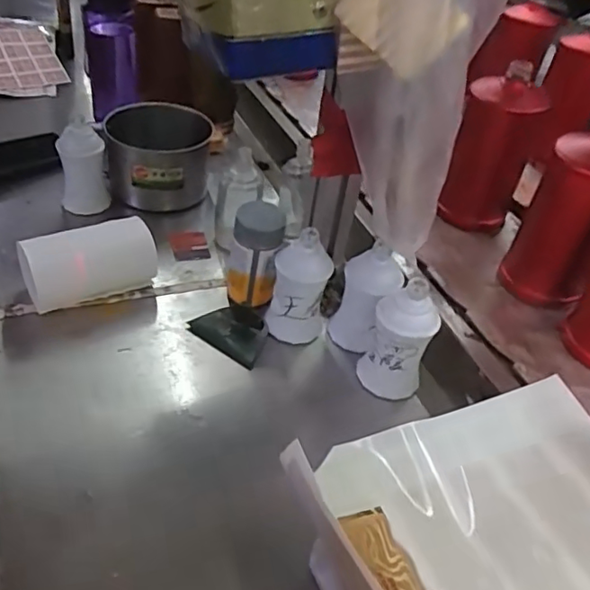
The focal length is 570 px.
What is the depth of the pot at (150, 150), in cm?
75.8
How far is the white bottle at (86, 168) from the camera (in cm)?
70.7
